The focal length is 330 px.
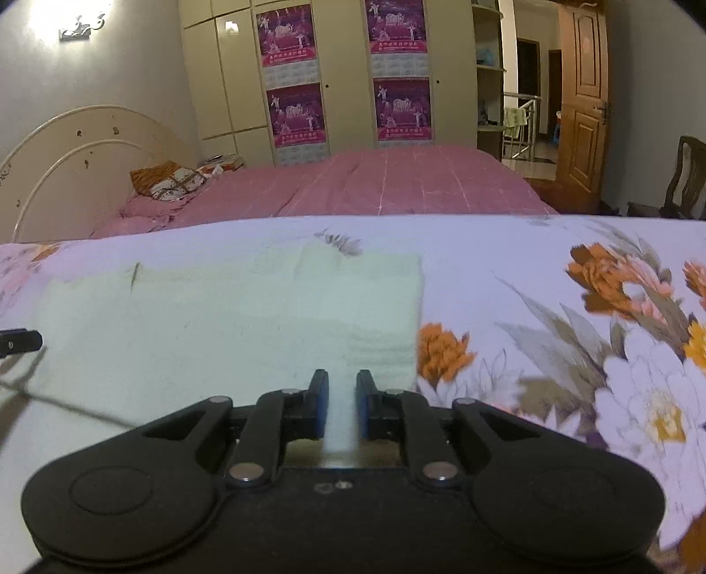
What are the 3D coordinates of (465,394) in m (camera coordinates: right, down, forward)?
(0.063, 0.050, 0.163)

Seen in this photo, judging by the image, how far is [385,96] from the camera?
1.947 m

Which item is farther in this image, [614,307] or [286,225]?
[286,225]

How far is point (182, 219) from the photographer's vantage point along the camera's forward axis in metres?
1.272

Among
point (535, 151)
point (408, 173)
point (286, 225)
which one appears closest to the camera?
point (286, 225)

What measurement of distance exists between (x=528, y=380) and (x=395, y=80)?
90.75 inches

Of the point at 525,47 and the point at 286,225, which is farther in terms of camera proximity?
the point at 525,47

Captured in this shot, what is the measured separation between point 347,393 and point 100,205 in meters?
1.676

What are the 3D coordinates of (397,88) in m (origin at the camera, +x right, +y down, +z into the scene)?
(0.345, -1.443, 1.904)

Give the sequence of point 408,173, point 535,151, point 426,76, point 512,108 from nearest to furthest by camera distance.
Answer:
1. point 408,173
2. point 426,76
3. point 512,108
4. point 535,151

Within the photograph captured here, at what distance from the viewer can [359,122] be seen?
2.069m

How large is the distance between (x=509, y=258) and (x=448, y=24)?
230.6 centimetres

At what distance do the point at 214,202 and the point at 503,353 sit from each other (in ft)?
4.900

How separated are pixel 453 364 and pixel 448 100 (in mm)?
2342

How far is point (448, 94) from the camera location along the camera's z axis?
6.226ft

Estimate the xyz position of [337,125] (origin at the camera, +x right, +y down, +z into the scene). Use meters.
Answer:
(-0.062, -1.227, 2.090)

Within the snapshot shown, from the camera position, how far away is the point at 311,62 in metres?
1.812

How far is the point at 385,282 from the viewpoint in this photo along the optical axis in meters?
0.244

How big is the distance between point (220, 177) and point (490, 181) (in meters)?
1.497

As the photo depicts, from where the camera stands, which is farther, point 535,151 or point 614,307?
point 535,151

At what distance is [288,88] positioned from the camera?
1.928 meters

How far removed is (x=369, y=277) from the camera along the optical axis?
0.250 meters

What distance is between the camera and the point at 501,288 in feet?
0.750
